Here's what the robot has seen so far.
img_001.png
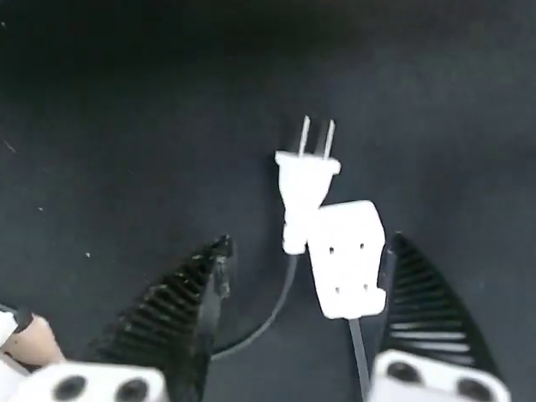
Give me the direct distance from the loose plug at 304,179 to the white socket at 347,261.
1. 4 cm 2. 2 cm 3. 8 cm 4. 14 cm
1. 4 cm
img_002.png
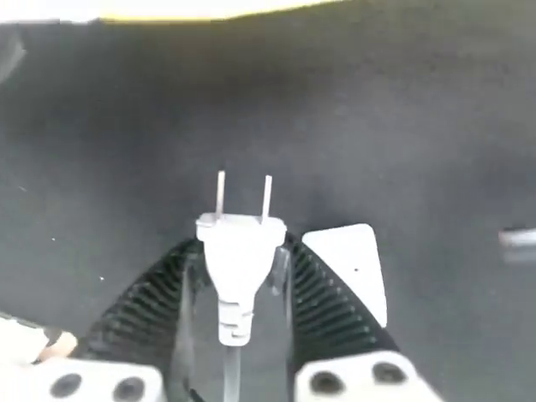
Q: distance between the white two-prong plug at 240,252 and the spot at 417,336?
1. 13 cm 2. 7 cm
1. 13 cm
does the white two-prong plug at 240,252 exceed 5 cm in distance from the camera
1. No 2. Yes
2. Yes
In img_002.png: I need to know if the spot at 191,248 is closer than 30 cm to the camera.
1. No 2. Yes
2. Yes
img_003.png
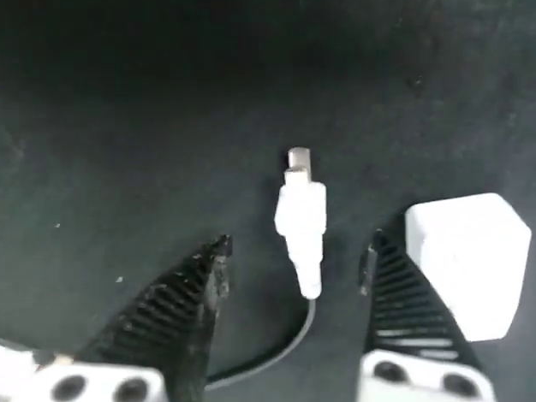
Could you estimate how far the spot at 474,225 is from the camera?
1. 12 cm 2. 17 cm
1. 12 cm
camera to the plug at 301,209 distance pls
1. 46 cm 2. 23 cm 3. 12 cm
3. 12 cm
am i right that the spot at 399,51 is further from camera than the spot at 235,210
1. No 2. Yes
1. No
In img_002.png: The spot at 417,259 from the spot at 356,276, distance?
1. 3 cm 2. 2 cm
1. 3 cm
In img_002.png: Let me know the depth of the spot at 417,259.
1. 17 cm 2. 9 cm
1. 17 cm
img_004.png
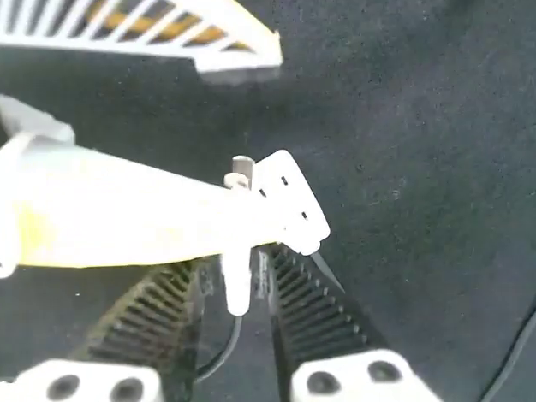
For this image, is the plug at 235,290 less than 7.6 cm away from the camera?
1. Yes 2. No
2. No
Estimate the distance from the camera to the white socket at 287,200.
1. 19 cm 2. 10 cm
1. 19 cm
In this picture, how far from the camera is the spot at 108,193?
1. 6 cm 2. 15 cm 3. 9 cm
3. 9 cm
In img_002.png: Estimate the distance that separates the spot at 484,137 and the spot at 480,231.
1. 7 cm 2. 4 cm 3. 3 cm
2. 4 cm
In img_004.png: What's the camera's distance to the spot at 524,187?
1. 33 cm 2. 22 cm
2. 22 cm
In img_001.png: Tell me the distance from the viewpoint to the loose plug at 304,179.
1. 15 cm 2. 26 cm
1. 15 cm
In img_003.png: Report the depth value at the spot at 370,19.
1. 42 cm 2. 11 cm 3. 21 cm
2. 11 cm
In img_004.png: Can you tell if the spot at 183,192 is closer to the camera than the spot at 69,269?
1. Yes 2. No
1. Yes
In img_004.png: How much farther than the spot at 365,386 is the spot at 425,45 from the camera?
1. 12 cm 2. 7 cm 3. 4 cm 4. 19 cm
1. 12 cm
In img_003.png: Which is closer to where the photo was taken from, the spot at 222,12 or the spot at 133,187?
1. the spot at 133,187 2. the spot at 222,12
2. the spot at 222,12
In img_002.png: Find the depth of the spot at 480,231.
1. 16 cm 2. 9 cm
1. 16 cm
